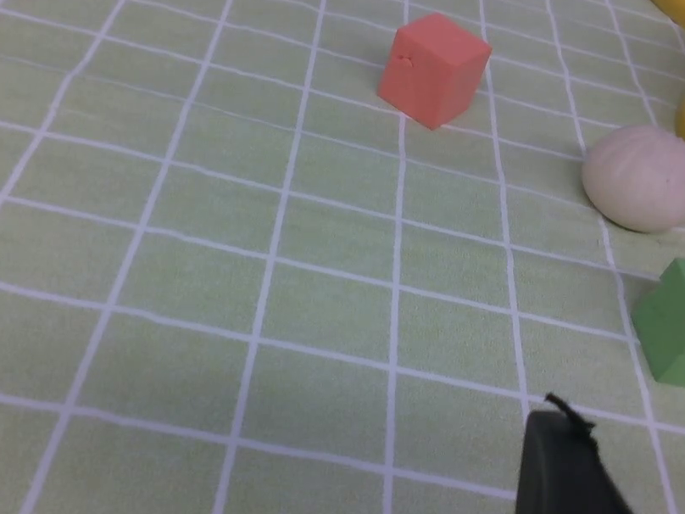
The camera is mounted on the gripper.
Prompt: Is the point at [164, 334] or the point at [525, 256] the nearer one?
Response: the point at [164, 334]

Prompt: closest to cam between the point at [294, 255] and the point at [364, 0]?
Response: the point at [294, 255]

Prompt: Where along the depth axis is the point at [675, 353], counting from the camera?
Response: approx. 28.1 cm

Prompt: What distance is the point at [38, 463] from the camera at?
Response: approx. 20.7 cm

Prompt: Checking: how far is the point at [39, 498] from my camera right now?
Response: approx. 20.1 cm

